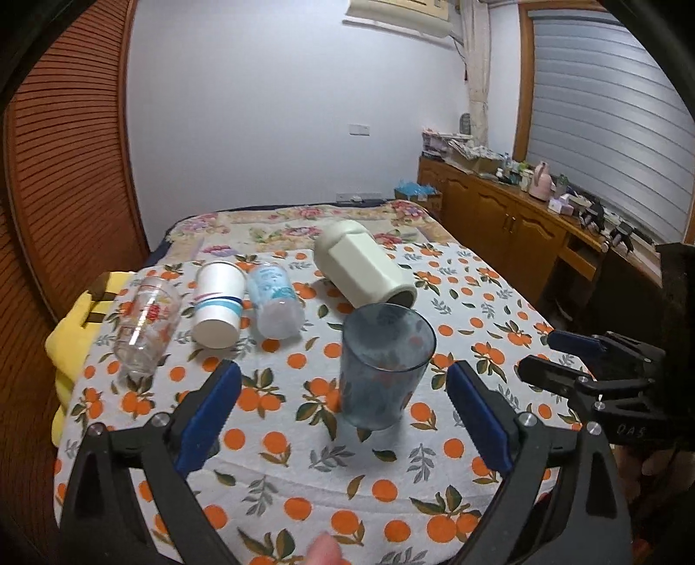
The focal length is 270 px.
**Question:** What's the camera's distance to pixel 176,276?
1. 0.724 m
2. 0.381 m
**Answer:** 2. 0.381 m

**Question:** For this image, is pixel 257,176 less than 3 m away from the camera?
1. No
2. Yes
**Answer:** 2. Yes

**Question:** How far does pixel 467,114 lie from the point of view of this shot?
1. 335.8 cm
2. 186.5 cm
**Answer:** 2. 186.5 cm

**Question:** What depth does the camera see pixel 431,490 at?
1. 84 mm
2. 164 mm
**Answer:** 2. 164 mm

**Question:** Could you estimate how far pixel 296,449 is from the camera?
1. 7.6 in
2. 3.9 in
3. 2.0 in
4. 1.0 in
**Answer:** 1. 7.6 in

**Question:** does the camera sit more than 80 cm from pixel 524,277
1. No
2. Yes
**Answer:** 2. Yes

